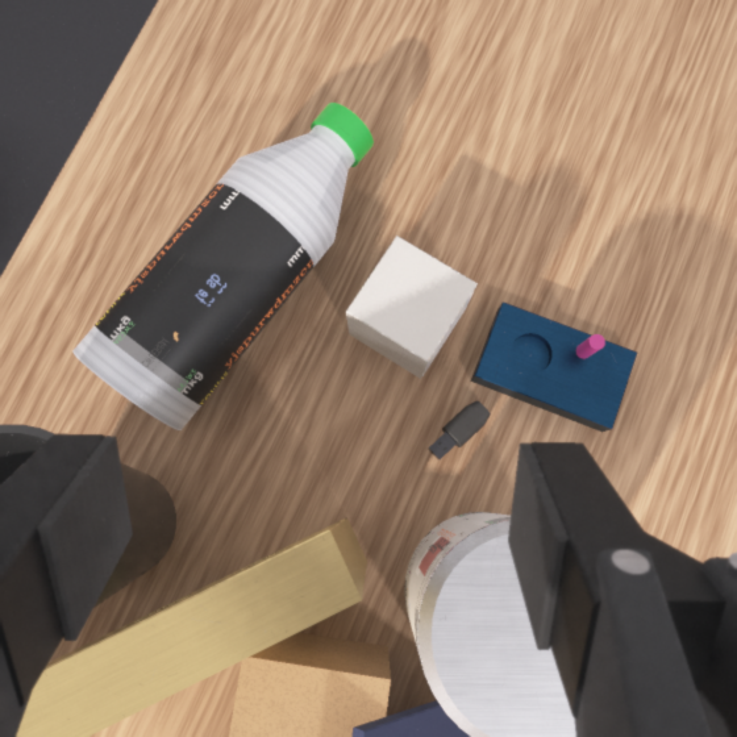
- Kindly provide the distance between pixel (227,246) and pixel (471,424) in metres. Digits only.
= 0.142
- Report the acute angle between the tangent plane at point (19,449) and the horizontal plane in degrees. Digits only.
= 84
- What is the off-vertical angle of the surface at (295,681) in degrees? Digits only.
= 90
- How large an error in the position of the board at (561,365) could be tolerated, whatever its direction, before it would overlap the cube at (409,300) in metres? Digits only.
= 0.016
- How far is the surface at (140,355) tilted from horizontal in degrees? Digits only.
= 11
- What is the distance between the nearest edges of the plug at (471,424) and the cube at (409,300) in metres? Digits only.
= 0.026
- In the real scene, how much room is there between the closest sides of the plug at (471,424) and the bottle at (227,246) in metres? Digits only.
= 0.099
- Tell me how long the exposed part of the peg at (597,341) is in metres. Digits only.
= 0.020
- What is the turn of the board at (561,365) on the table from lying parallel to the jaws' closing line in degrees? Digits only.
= 21
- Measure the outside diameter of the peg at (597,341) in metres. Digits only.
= 0.007
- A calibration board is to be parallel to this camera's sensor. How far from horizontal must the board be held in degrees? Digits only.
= 11
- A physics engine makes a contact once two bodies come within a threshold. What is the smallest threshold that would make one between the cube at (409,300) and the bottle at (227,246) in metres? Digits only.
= 0.028
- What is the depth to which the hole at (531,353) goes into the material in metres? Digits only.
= 0.006
